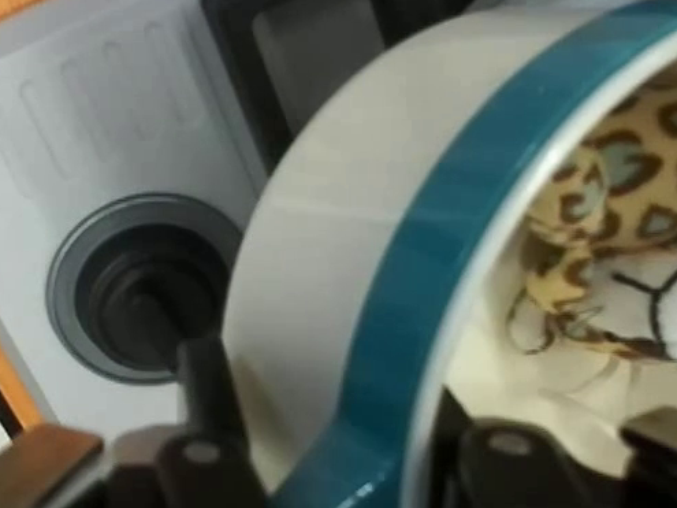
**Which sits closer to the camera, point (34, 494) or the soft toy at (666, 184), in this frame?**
point (34, 494)

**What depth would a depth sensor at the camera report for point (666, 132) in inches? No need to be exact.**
7

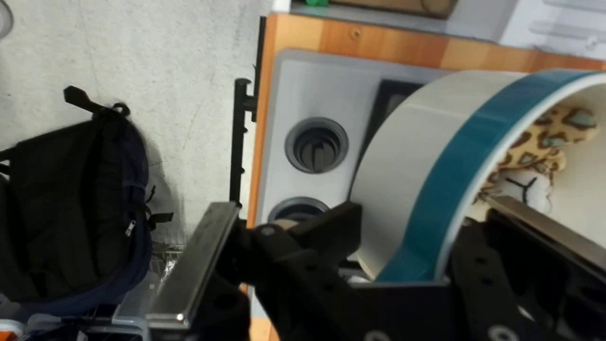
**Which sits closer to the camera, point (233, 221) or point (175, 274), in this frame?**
point (175, 274)

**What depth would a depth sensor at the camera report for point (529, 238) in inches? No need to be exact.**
5

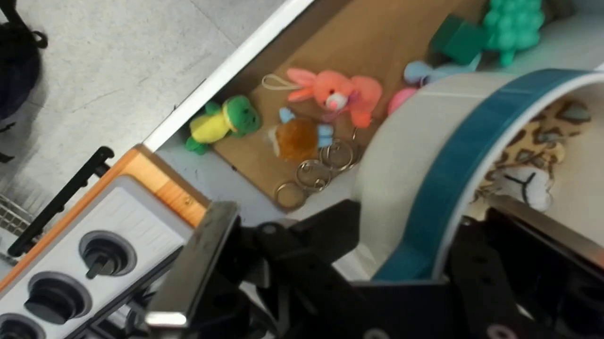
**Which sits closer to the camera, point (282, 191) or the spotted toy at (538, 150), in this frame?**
spotted toy at (538, 150)

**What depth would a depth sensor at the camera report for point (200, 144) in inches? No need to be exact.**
12

